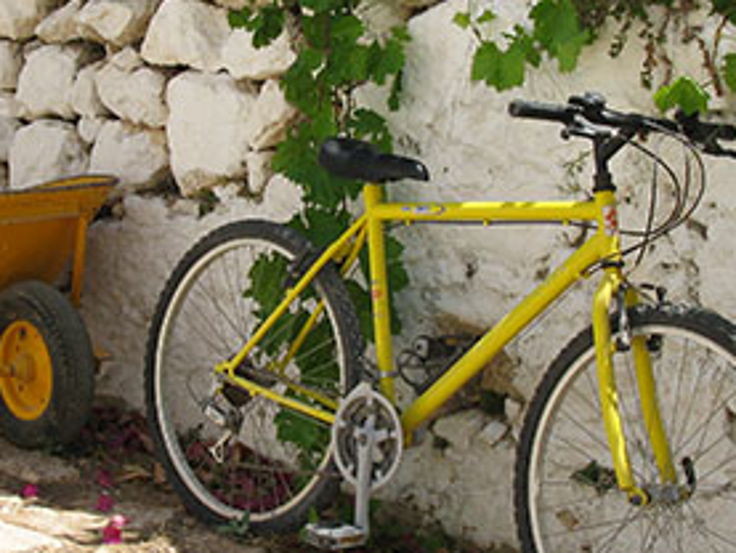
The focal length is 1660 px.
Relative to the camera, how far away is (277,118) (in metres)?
4.32

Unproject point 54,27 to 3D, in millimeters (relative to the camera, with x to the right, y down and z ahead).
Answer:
(-947, -751, 4957)

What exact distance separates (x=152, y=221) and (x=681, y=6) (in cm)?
181

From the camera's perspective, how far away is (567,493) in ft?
12.6

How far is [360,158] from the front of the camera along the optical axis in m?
3.74

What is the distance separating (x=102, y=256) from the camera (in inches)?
194

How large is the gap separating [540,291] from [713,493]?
0.57 meters

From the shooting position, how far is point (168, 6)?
456 centimetres

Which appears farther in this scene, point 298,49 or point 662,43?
point 298,49

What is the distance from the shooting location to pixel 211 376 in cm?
453

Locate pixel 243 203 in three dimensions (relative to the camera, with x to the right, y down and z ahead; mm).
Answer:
(-341, -200, 4520)

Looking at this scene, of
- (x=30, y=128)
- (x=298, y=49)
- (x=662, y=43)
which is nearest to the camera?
(x=662, y=43)

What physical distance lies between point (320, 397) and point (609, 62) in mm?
1034

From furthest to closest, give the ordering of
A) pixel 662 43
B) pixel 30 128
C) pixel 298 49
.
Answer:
pixel 30 128 > pixel 298 49 > pixel 662 43

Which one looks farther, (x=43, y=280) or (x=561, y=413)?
(x=43, y=280)

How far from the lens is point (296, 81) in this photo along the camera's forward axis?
4.13 metres

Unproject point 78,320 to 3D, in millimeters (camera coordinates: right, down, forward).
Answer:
(-780, 118, 4439)

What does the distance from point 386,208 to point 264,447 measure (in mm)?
981

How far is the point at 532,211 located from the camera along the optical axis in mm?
3485

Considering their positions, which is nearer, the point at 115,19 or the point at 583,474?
the point at 583,474

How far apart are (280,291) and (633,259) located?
90 cm

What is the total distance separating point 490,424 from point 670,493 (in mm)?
857

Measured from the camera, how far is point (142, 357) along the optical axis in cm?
484
